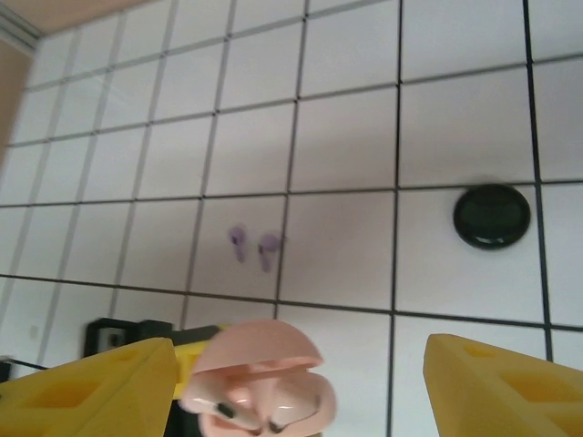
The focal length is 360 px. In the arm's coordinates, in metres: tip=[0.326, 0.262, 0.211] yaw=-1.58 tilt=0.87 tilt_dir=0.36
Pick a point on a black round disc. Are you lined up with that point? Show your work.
Black round disc: pixel (492, 216)
Going straight down, the gripper lands at: (406, 345)
Error right in the image ≈ 0.071 m
Error up in the image ≈ 0.084 m
Image right, in the arm's axes = (cos(yaw), sin(yaw)) = (cos(-1.58), sin(-1.58)) = (-0.009, -1.000)
Image up, in the arm's axes = (-sin(yaw), cos(yaw)) = (1.000, -0.009)
Move = error right × image right + error up × image up = 0.071 × (-0.009, -1.000) + 0.084 × (1.000, -0.009) = (0.083, -0.072) m
New position = tip + move = (0.326, 0.262) + (0.083, -0.072) = (0.409, 0.190) m
Length of the move = √(0.083² + (-0.072)²) = 0.110 m
Lined up (within 0.02 m)? 0.110 ≥ 0.02, so no
